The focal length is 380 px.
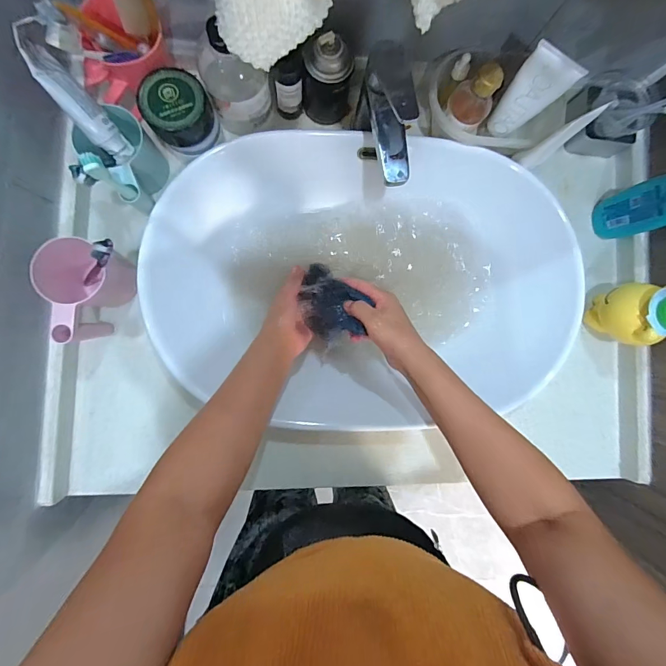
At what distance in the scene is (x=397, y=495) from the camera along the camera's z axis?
139.4 centimetres

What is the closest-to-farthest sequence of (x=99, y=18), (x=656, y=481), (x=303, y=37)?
1. (x=303, y=37)
2. (x=99, y=18)
3. (x=656, y=481)

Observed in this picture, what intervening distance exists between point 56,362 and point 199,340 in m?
0.169

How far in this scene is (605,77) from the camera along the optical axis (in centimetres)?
50.6

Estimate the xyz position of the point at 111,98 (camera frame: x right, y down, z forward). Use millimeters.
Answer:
(-272, -291, 459)

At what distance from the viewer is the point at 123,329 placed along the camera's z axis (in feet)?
1.753

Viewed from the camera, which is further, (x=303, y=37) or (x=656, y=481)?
(x=656, y=481)

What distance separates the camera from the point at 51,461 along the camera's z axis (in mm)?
501

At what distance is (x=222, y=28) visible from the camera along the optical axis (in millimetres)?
266

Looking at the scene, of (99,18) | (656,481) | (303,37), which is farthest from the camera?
(656,481)

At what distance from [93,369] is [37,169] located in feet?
0.837

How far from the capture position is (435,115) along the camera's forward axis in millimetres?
483

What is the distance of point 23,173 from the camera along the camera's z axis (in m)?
0.423

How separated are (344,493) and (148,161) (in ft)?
2.654

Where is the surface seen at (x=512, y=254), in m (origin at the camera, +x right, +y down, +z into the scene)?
(0.272, -0.120, 0.552)

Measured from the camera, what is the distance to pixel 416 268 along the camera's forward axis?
60.1 centimetres

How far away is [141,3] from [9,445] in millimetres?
481

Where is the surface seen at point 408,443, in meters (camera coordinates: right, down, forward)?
(0.112, 0.158, 0.565)

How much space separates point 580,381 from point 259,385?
485mm

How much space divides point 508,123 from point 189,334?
0.519m

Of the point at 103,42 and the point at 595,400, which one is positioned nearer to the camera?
the point at 103,42

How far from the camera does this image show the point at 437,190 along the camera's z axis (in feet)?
1.848
